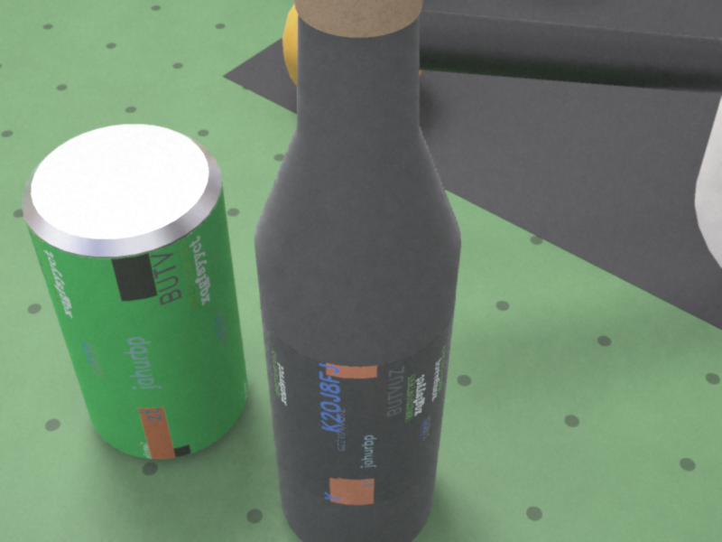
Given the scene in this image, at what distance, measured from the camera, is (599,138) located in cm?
53.7

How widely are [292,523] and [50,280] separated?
0.126 meters

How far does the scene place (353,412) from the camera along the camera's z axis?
0.296 metres

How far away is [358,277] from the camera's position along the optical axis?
0.259 m

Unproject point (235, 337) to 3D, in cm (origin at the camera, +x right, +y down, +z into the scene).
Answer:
(-4.8, 2.5, 37.4)

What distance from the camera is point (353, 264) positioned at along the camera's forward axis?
258 mm

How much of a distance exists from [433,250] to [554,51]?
0.139 m

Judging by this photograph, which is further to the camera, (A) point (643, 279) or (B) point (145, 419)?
(A) point (643, 279)

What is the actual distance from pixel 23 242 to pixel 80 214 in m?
0.181

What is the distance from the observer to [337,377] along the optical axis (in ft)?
0.934

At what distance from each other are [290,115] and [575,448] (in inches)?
10.03

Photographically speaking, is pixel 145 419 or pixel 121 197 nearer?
pixel 121 197

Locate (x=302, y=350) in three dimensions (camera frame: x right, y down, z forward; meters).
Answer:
(-0.017, 0.023, 0.282)

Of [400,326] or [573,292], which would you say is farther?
[573,292]

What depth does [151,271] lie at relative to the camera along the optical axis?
31.5 centimetres

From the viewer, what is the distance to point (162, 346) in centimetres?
34.1

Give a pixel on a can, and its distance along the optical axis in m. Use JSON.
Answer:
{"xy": [143, 285], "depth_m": 0.318}

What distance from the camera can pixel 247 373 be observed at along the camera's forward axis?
424mm
